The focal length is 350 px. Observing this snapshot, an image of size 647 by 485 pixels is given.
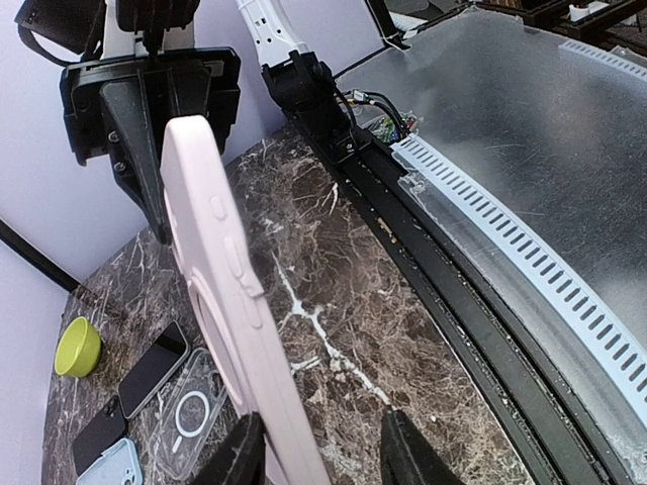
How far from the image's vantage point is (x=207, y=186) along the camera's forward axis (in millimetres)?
89

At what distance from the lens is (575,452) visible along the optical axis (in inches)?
6.46

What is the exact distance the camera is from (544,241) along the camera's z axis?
10.64 inches

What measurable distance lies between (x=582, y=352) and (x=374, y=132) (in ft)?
1.319

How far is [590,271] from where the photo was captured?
9.09 inches

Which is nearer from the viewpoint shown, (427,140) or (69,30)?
(69,30)

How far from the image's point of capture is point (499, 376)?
22.9 centimetres

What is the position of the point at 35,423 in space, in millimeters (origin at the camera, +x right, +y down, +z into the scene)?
(-563, 363, 472)

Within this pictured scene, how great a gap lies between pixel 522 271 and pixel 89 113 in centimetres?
33.4

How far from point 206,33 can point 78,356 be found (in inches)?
24.37

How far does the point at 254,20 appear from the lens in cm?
40.0

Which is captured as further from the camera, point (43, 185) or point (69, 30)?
point (43, 185)

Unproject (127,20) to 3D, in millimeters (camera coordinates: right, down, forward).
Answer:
(-78, -93, 110)

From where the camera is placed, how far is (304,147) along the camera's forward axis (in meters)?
0.567

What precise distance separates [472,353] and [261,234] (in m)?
0.316

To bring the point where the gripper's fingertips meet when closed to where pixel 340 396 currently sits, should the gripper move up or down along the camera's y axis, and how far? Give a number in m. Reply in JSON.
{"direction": "down", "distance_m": 0.080}

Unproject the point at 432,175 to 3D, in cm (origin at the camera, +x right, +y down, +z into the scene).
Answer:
(13.7, -8.0, 38.7)

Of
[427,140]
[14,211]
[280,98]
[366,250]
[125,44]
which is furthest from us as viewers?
[14,211]

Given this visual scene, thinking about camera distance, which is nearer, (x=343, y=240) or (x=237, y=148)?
(x=343, y=240)

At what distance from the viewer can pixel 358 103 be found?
0.546m

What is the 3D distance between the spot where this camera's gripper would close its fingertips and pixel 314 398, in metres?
0.219

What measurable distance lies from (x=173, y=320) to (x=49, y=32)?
382 mm

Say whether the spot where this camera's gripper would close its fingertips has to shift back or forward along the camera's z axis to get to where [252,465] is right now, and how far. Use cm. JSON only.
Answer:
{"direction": "back", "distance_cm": 1.9}

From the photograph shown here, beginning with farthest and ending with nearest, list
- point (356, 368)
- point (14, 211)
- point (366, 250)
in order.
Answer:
point (14, 211), point (366, 250), point (356, 368)

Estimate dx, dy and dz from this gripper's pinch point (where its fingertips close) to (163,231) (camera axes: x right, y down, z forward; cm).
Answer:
(-6.3, -5.9, 3.7)

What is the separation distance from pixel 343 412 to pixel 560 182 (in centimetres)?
31.0

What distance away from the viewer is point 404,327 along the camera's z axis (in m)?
0.296
